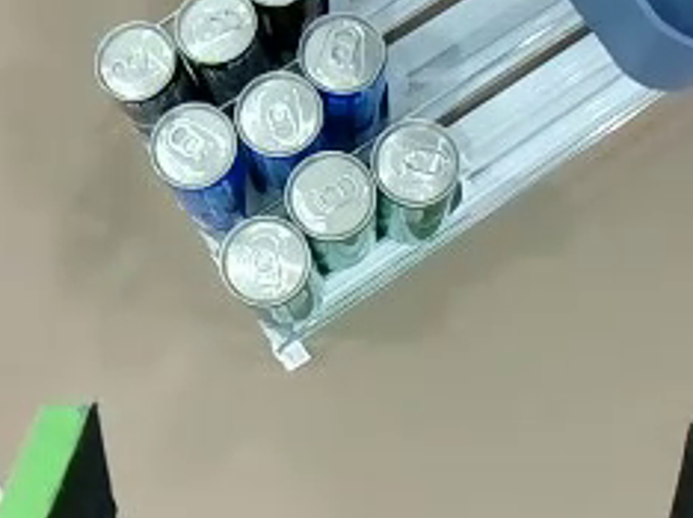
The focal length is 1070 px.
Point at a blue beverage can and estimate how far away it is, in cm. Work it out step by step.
Location: (279, 108)
Edges: (266, 74), (295, 165)
Size in the image = √((295 − 266)² + (165 − 74)²) = 96 px
Actual size ≈ 5.6 cm
Depth = focal length × actual size / size in the image = 1070 × 5.6 / 96 = 62.4 cm
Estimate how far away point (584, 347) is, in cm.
71.9
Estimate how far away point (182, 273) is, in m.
0.738
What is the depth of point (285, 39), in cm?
70.9
